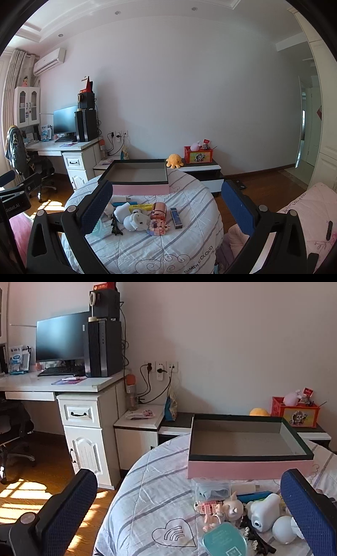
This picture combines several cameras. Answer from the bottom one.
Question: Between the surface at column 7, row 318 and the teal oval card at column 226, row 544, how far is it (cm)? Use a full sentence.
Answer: distance from the teal oval card at column 226, row 544 to the surface at column 7, row 318 is roughly 261.6 centimetres

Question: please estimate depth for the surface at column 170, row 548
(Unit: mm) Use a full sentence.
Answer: From the viewpoint of this photo, the surface at column 170, row 548 is 289 millimetres away.

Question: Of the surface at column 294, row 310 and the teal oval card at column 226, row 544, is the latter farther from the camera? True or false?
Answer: False

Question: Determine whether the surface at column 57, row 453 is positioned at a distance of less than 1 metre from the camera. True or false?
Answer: False

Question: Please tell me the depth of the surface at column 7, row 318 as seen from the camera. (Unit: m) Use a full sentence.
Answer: The depth of the surface at column 7, row 318 is 1.714 metres.

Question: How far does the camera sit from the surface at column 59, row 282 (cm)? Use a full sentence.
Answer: Relative to the camera, the surface at column 59, row 282 sits at a depth of 150.6 centimetres.

